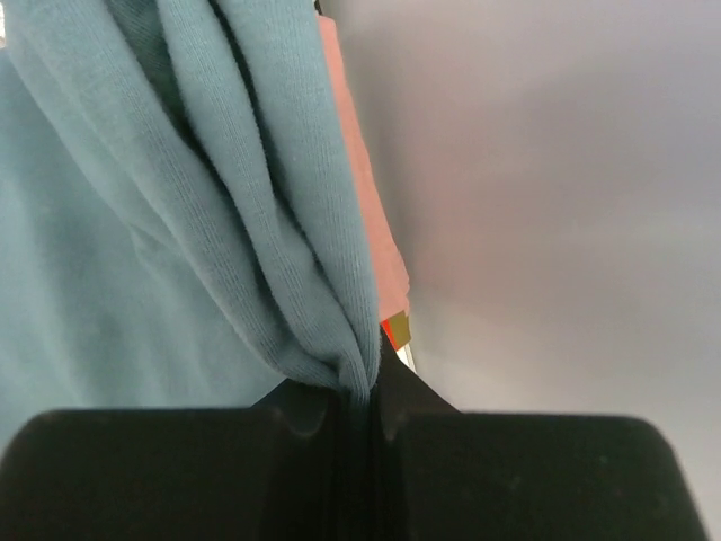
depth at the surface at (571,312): 9in
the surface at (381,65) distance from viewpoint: 11in
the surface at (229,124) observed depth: 3in
